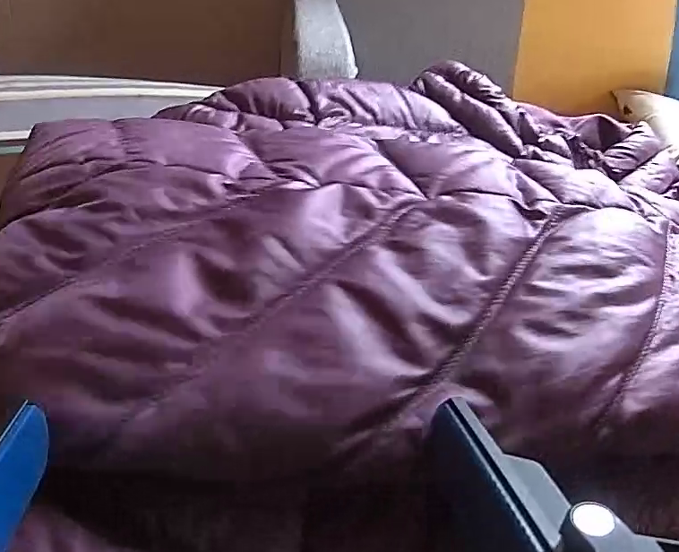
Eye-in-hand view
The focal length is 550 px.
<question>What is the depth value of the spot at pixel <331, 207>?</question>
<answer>0.15 metres.</answer>
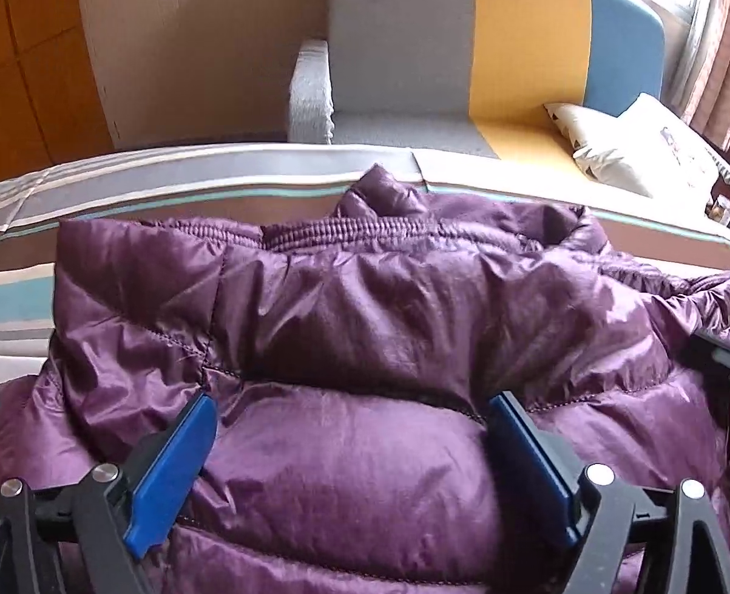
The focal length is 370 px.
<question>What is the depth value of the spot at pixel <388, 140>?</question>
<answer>0.77 metres.</answer>
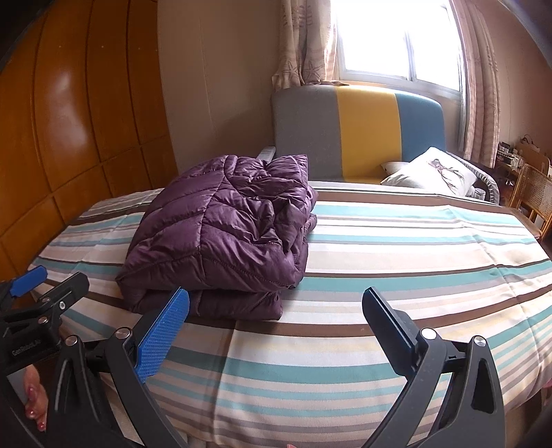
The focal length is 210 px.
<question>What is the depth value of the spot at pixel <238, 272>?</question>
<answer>0.20 metres.</answer>
